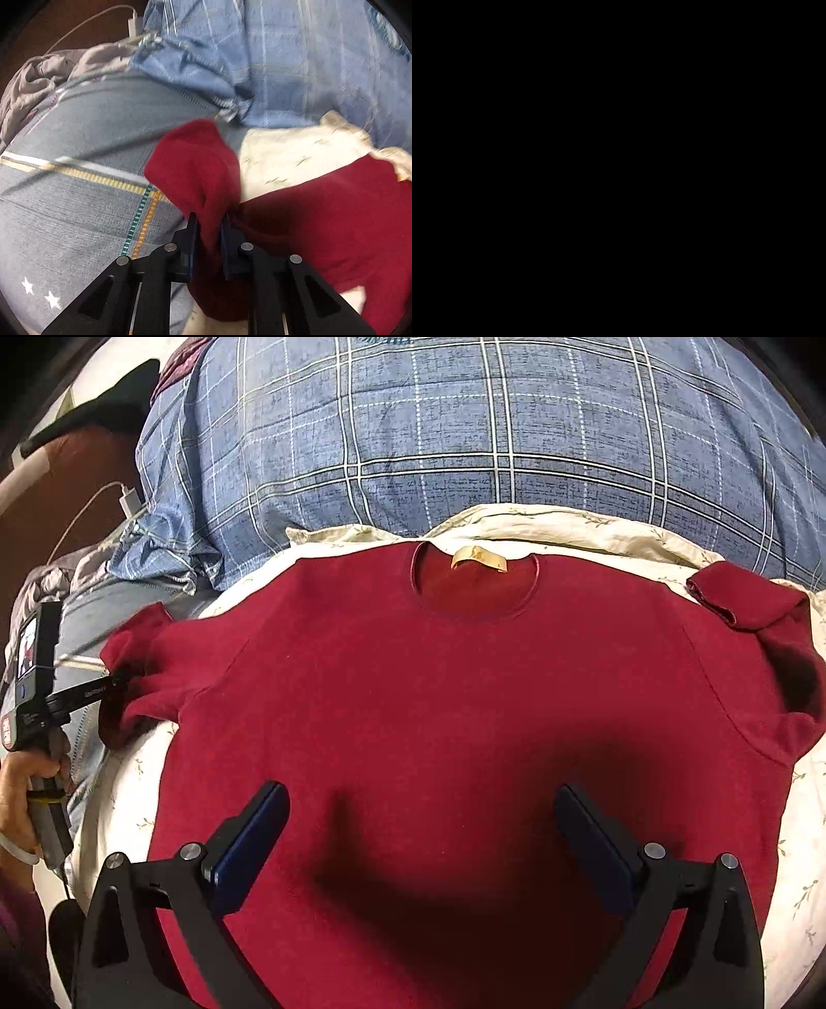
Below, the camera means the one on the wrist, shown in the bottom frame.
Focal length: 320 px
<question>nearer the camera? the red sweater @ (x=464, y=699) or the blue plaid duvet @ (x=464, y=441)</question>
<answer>the red sweater</answer>
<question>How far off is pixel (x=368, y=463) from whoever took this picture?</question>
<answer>Roughly 257 mm from the viewpoint.</answer>
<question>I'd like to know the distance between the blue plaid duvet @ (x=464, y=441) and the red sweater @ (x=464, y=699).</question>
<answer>Straight line: 246 mm.</answer>
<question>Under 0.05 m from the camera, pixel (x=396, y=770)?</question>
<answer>no</answer>
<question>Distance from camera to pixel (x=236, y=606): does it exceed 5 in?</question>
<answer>yes</answer>
